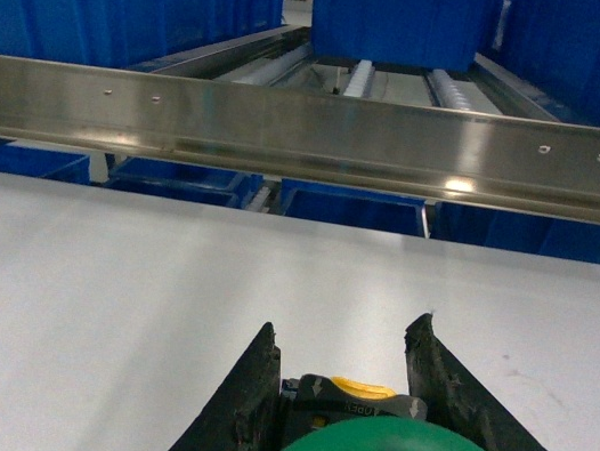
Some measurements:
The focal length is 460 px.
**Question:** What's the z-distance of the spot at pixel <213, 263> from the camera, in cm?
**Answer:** about 52.7 centimeters

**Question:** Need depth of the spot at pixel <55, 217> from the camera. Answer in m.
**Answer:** about 0.580 meters

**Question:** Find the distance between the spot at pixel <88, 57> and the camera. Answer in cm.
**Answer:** about 51.5 centimeters

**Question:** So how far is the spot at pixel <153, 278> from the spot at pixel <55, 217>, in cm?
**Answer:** about 18.1 centimeters

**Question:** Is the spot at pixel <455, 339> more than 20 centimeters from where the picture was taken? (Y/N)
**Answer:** Y

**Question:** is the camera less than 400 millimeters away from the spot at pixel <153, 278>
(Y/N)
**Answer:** N

